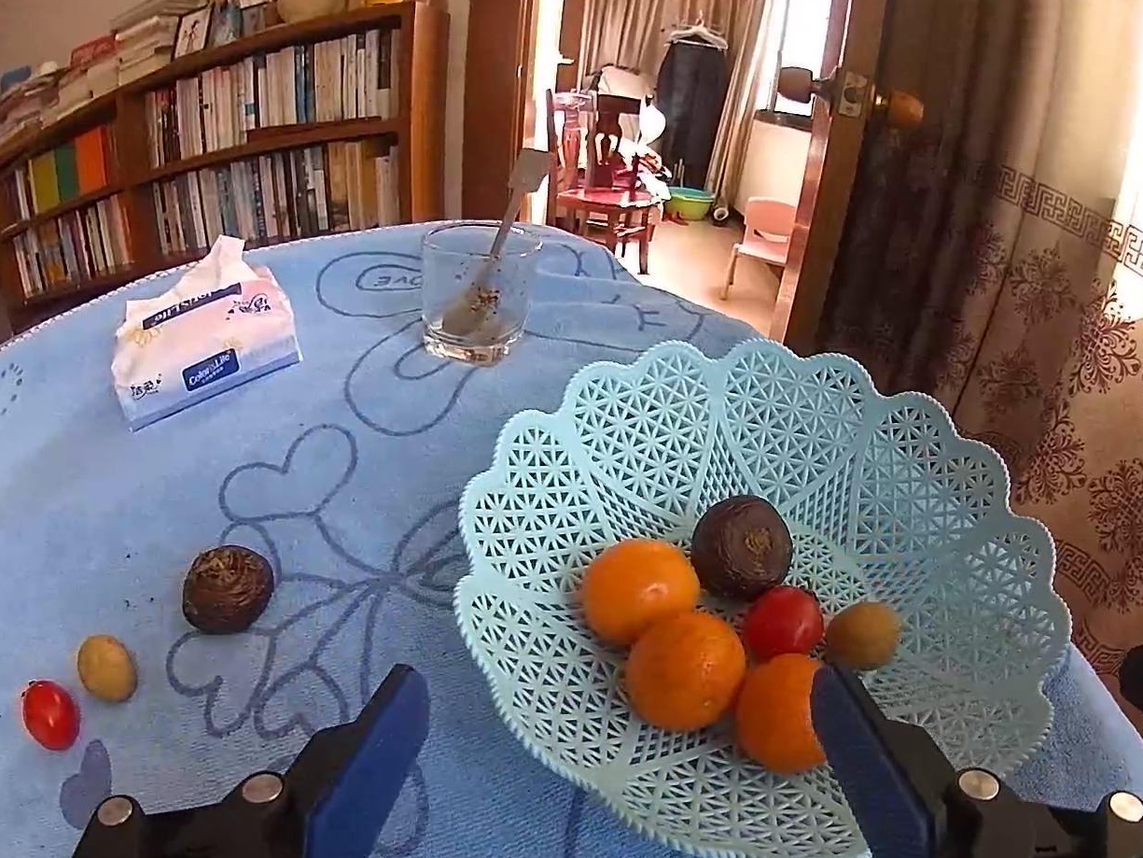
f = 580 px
Prompt: Do you know how wide the orange fruit seen at (x=684, y=671) is? Answer in a sentence.
Response: I'd put it at 0.035 m.

